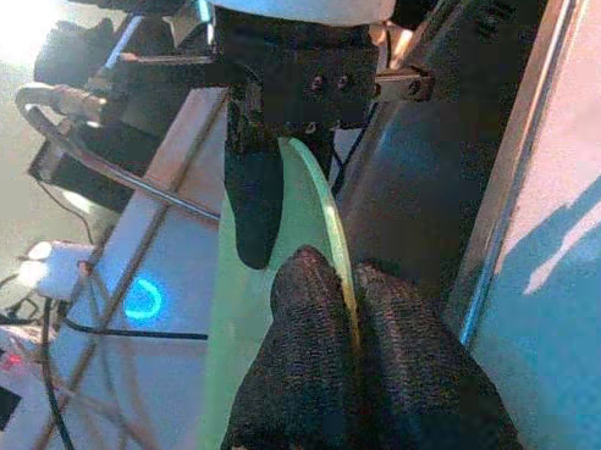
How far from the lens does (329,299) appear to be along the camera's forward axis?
0.077 meters

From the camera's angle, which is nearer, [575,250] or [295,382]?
[295,382]

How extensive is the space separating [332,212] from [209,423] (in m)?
0.190

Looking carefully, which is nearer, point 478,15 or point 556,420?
point 556,420

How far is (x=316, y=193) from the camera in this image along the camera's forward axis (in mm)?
137

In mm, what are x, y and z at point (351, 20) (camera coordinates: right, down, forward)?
(15, -61, 148)

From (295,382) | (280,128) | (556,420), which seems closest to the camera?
(295,382)

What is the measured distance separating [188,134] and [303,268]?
556mm

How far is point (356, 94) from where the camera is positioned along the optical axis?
171 millimetres

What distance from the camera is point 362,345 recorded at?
7.6 cm

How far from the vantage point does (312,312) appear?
7.3 cm

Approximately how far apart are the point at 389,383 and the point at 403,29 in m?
0.611

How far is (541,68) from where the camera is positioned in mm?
208

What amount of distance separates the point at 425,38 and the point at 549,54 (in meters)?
0.339

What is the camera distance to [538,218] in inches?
6.58

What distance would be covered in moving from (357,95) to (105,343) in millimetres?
485

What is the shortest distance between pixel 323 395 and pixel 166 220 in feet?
1.831

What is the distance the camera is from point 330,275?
0.085m

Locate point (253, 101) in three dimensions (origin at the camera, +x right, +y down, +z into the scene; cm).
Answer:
(-1.6, -4.1, 16.6)

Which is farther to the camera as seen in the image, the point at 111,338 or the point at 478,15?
the point at 111,338

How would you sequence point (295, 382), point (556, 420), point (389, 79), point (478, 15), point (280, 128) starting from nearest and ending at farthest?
1. point (295, 382)
2. point (556, 420)
3. point (280, 128)
4. point (389, 79)
5. point (478, 15)

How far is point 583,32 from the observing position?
194mm

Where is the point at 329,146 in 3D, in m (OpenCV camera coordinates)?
(0.010, -0.027, 0.175)
